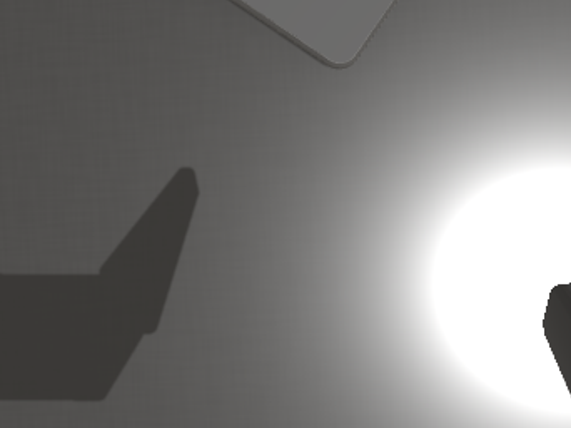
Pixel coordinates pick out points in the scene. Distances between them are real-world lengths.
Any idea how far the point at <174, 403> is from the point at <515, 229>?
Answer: 0.19 m.
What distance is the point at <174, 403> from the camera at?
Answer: 0.39 m.
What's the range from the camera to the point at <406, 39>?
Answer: 0.38 m.
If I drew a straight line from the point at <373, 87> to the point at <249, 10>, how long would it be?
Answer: 0.07 m.
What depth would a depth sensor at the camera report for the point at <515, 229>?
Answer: 0.38 m.
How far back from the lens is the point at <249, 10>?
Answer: 0.38 m.
